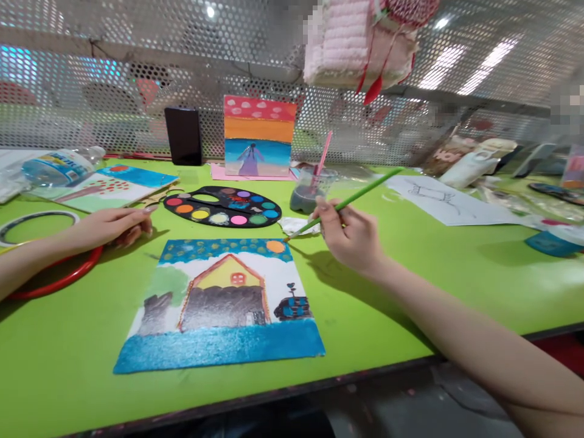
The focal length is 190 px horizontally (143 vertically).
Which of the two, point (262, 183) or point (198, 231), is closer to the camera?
point (198, 231)

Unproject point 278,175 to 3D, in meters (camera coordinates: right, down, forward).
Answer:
(-0.038, -0.155, 0.515)

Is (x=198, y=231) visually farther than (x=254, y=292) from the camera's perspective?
Yes

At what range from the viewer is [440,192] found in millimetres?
632

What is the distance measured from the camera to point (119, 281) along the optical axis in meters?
0.187

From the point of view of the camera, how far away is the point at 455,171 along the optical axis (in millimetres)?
688

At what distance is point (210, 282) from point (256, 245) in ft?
0.313

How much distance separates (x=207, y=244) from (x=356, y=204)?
14.38 inches

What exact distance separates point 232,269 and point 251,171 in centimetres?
35.2

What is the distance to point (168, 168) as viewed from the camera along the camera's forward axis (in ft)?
1.412

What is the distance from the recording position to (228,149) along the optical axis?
17.49 inches

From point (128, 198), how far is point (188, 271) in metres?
0.228

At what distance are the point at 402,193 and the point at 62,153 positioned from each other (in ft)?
2.549

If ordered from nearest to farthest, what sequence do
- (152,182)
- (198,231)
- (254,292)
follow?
(254,292)
(198,231)
(152,182)

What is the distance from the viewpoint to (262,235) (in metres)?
0.306

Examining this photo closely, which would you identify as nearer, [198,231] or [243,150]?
[198,231]

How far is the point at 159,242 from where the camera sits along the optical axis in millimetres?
248

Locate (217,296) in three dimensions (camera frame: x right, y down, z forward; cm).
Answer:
(-8.4, 11.5, 20.5)

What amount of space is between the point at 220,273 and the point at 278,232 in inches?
5.07

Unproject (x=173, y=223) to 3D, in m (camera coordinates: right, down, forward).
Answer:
(-0.193, 0.009, 0.286)

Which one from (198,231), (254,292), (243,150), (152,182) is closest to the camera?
(254,292)

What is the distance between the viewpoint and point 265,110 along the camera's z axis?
17.64 inches

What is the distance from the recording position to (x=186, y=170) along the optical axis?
0.453 meters
